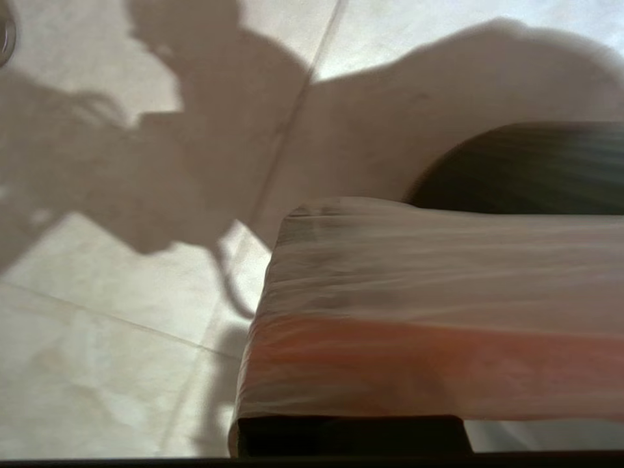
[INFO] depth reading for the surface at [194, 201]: 325 mm.
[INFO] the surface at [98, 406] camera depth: 372 mm.
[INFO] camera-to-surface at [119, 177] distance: 312 mm.
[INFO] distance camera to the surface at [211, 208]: 328 mm.
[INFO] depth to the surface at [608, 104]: 341 mm.
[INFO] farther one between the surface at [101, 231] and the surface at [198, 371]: The surface at [198, 371].
